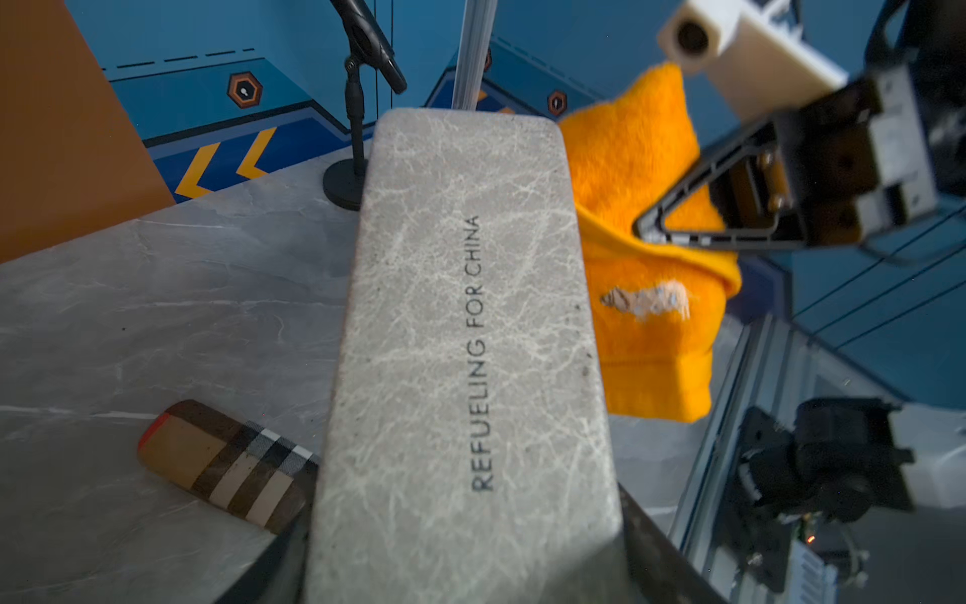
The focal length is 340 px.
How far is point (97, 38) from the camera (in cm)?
34.4
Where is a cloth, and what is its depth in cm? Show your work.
Location: (662, 290)
Endpoints: (631, 87), (687, 421)
Apparent span = √((687 - 631)² + (421 - 87)²) = 339 px
Physical span ≈ 17.1 cm
Distance = focal length × physical span / apparent span = 340 × 17.1 / 339 = 17.2 cm
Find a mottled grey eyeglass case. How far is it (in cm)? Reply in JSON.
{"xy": [468, 506], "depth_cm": 6.9}
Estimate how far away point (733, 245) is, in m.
0.178
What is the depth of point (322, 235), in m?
0.489
